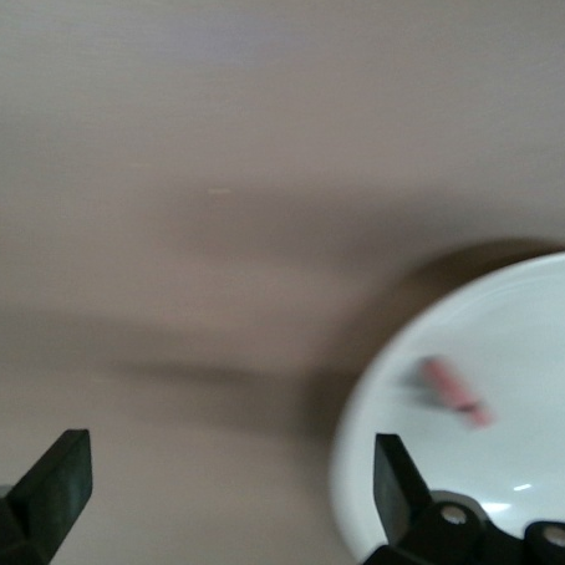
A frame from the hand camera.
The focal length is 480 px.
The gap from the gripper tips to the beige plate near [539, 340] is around 150 mm.
